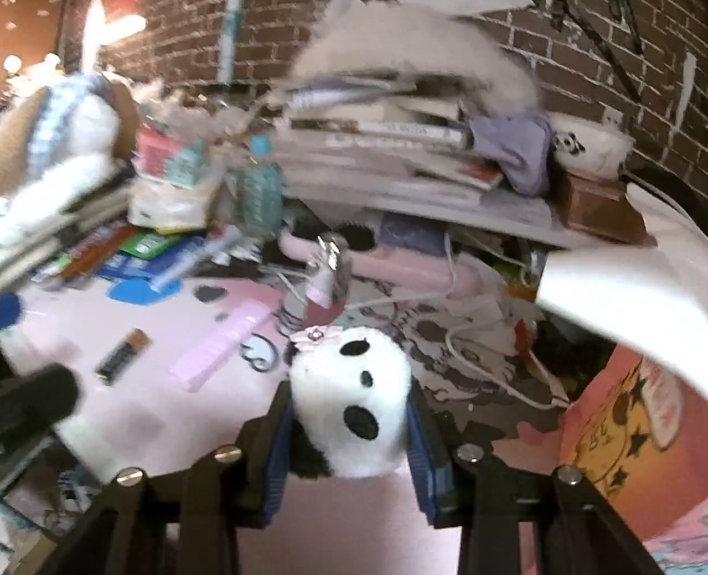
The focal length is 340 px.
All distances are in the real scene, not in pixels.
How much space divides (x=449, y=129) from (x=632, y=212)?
0.21 meters

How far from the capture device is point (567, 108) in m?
0.47

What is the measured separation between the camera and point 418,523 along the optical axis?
0.14 metres

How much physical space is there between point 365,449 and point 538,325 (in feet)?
0.75

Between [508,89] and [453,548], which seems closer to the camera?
[453,548]

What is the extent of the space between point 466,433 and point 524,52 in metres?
0.64

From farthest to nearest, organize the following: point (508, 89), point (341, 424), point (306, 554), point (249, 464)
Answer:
point (508, 89), point (306, 554), point (341, 424), point (249, 464)

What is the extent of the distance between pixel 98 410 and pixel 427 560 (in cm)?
21.0

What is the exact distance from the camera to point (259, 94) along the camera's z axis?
0.69 meters

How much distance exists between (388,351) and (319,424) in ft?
0.12

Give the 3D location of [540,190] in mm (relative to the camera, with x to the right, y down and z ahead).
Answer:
(217, -114, 342)

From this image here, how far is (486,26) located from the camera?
18.03 inches

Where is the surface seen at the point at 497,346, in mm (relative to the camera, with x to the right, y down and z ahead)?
(121, 49, 265)

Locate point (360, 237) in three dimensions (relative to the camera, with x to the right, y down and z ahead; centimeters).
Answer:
(0.6, -4.7, 31.9)

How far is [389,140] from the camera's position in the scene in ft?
1.16

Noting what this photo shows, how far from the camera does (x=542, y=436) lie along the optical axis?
19.3cm

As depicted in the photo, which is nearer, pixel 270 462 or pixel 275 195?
pixel 270 462

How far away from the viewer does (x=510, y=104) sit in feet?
1.20

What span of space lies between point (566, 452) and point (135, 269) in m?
0.40

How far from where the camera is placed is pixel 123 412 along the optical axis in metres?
0.17

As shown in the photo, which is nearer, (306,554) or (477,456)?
(477,456)

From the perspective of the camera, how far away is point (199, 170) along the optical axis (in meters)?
0.35

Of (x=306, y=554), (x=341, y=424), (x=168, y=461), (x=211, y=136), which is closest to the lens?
(x=341, y=424)
